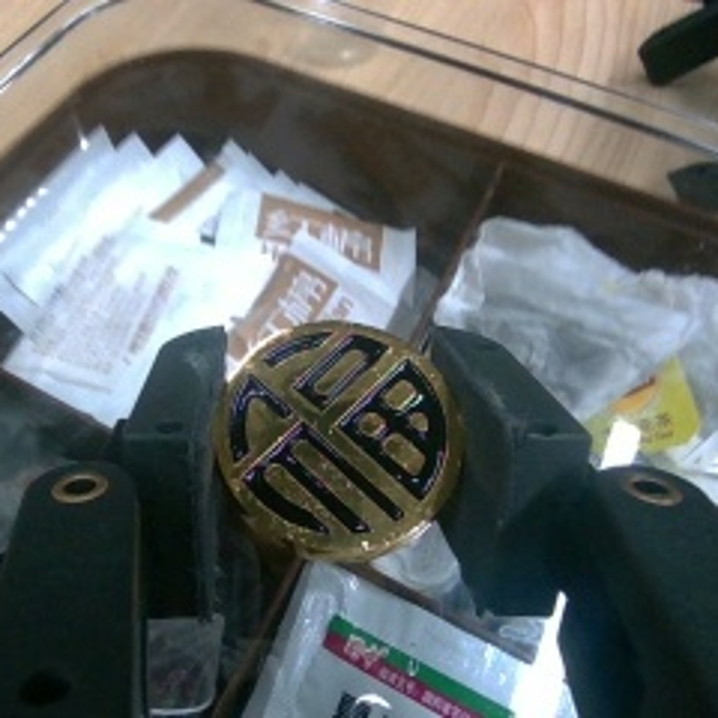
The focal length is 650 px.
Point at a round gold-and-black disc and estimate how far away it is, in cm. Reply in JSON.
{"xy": [339, 441], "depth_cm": 9.1}
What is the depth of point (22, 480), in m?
0.161
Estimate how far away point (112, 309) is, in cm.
19.5
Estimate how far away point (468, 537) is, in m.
0.086
